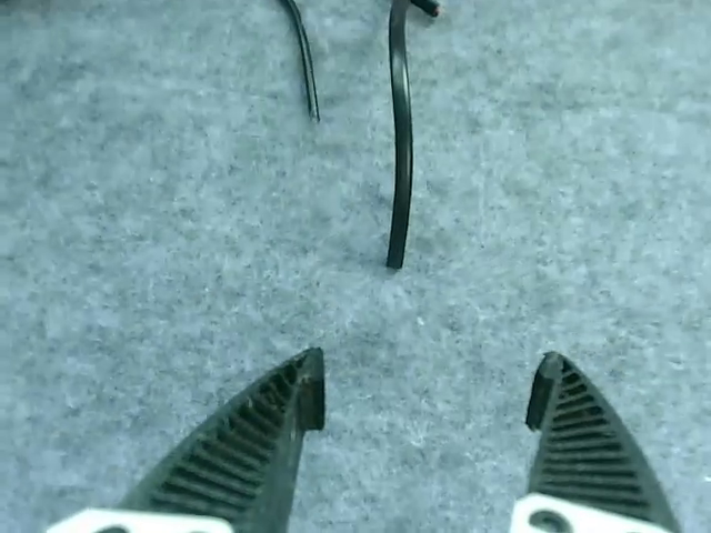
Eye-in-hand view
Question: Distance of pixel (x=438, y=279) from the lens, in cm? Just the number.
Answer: 15.8

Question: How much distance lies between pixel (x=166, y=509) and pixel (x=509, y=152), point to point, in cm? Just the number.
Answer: 14.4

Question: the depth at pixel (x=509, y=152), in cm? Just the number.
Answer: 17.0

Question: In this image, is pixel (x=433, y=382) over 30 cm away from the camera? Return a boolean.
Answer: False

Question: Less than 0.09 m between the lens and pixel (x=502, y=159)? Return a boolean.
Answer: False

